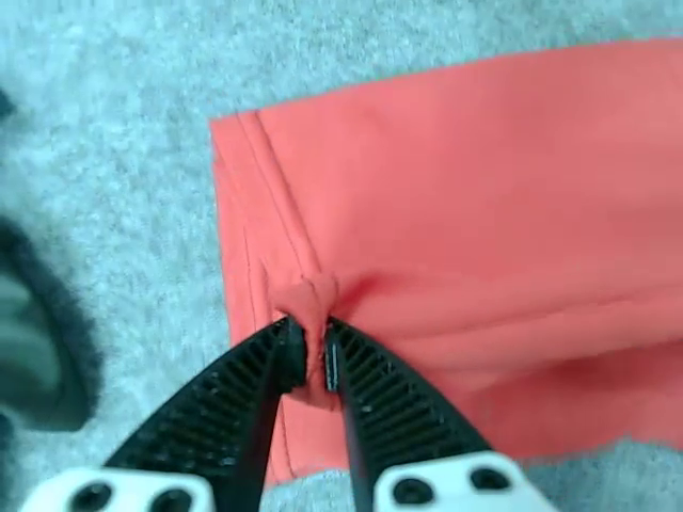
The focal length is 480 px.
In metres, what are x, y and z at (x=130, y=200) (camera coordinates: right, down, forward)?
(-0.074, -0.019, 0.183)

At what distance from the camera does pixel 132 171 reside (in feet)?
0.60

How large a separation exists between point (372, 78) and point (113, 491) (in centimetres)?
15.8

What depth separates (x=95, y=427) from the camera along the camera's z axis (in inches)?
7.24

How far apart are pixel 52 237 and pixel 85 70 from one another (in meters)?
0.06

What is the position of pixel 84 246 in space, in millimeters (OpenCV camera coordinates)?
(-91, -1, 183)

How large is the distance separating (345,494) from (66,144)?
16.8cm

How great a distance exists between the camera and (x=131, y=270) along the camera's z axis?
7.21 inches

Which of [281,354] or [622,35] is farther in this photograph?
[622,35]

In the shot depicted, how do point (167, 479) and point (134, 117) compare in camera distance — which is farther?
point (134, 117)

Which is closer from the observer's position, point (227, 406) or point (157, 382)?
point (227, 406)

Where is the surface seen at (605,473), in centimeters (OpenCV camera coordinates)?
(10.7, 8.6, 18.7)

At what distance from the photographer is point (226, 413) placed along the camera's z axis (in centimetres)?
9.2

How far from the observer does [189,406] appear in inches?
3.66

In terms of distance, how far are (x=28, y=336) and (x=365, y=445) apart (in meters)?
0.13

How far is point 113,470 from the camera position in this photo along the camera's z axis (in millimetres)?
77

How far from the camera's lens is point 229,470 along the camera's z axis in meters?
0.08

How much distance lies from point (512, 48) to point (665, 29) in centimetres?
6.1

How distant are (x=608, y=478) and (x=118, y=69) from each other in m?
0.24

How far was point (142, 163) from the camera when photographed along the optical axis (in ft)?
0.60

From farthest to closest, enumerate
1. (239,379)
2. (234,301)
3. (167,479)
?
1. (234,301)
2. (239,379)
3. (167,479)

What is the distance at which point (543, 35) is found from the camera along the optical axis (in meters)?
0.18

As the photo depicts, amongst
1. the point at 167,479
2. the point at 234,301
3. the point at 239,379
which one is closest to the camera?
the point at 167,479
